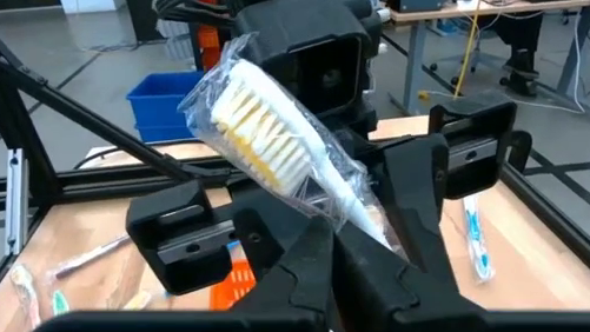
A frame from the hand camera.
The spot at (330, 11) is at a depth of 0.149 m.
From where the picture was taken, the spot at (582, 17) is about 2.432 m away.
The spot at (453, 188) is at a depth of 0.204 m.
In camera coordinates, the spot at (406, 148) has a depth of 0.159 m.
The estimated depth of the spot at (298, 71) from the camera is 0.148 m.
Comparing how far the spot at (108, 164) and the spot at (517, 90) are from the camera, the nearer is the spot at (108, 164).
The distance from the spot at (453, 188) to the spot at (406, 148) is 0.062 m.
